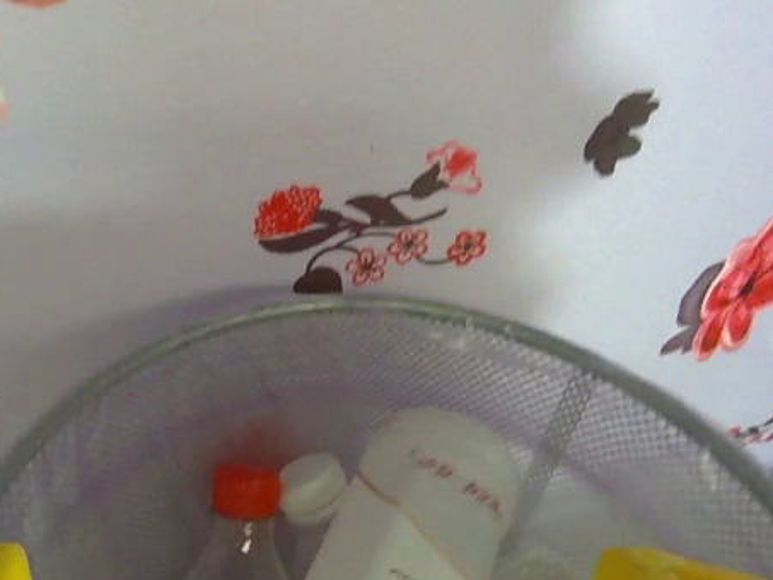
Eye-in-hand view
From the camera's view, which side of the white bottle at (413, 575) should I push, left or right, to slide it toward the red cap at (248, 490)? Format: JSON -> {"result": "right"}
Turned upside down by a half turn, would the image show the red cap at (248, 490) in its left half? Format: JSON -> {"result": "no"}
